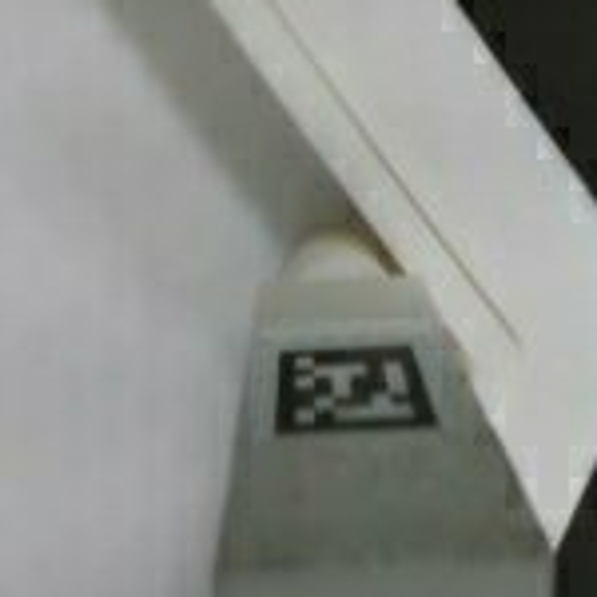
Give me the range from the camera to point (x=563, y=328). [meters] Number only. 0.122
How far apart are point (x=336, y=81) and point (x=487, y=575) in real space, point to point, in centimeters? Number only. 7.1
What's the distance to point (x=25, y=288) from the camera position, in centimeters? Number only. 15.3
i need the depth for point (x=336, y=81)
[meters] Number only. 0.119
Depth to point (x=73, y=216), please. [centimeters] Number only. 15.1
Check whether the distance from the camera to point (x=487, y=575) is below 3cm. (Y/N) N
